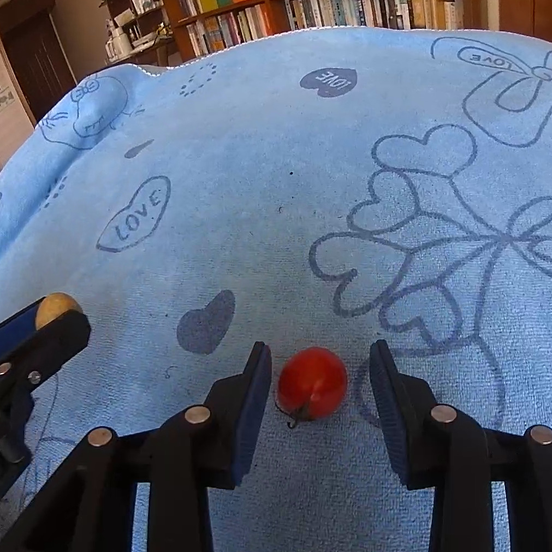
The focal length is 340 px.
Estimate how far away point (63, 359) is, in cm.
10.4
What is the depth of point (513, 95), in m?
0.241
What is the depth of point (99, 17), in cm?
220.4
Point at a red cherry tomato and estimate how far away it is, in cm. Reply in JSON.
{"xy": [311, 389], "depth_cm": 11.2}
